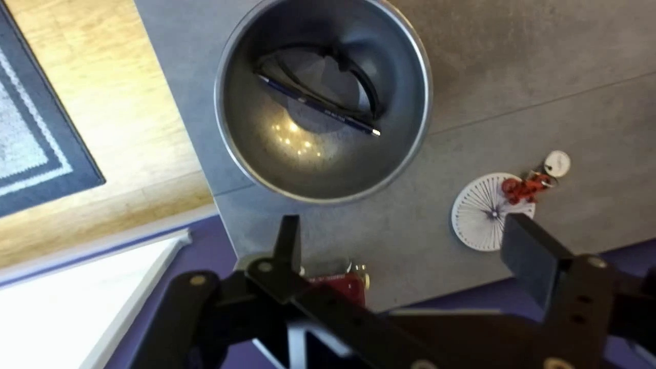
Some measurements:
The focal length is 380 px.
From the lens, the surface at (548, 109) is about 0.438 meters away.
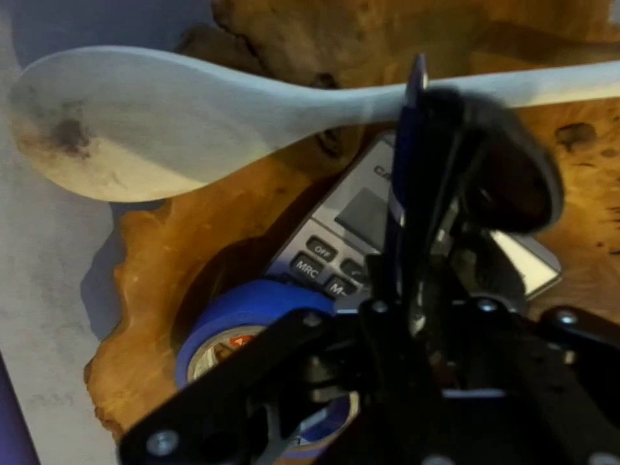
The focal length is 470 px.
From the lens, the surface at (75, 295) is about 0.288 meters away.
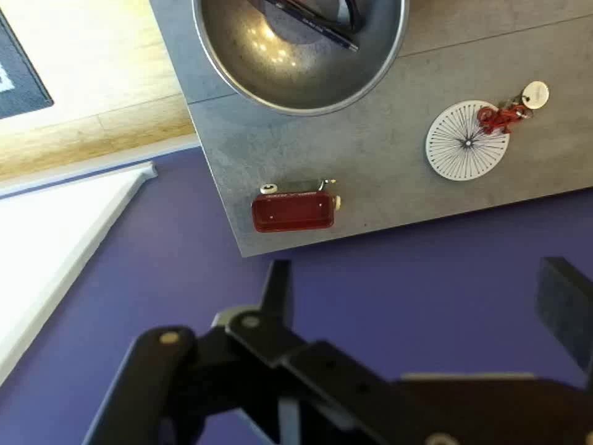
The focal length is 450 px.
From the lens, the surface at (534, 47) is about 0.509 meters away.
